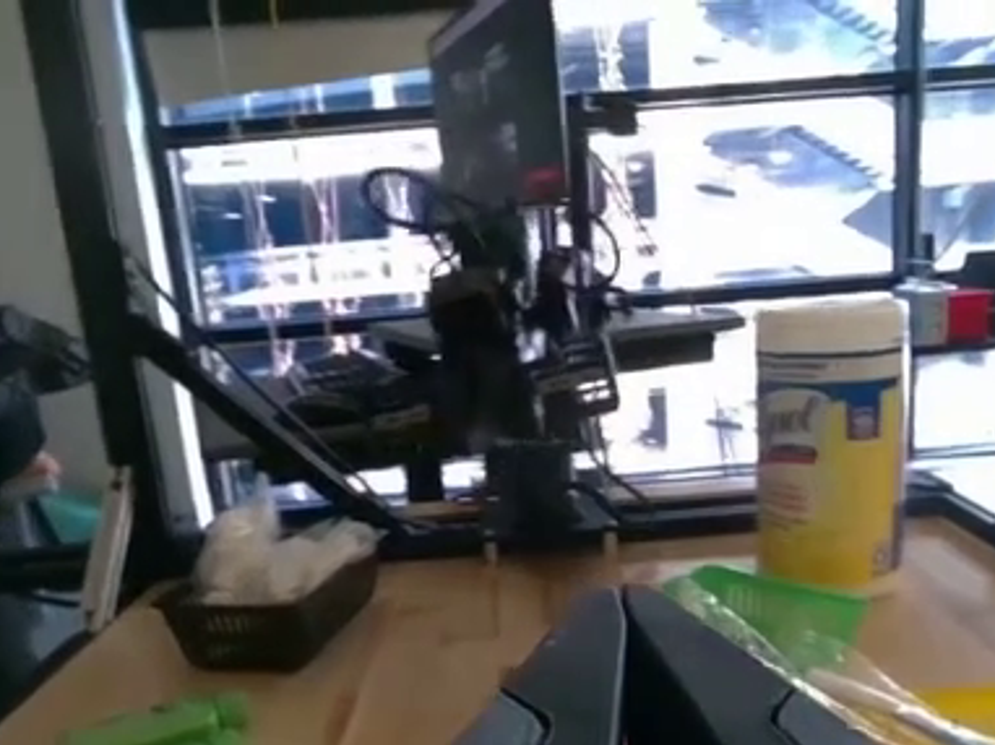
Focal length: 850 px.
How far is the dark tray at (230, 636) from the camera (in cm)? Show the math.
True span: about 13.1 cm
Opposite edges: (175, 637), (361, 608)
Span in the image = sqrt((361 - 175)^2 + (637 - 608)^2) = 188 px
Distance from the camera = focal length * true span / span in the image = 850 * 13.1 / 188 = 59.2 cm
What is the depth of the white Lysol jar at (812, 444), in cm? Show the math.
True span: about 9.9 cm
Opposite edges: (759, 444), (905, 444)
Span in the image = 905 - 759 = 146 px
Distance from the camera = focal length * true span / span in the image = 850 * 9.9 / 146 = 57.6 cm
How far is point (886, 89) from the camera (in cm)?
340.5
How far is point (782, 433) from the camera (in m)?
0.59
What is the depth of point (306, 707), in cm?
52.3
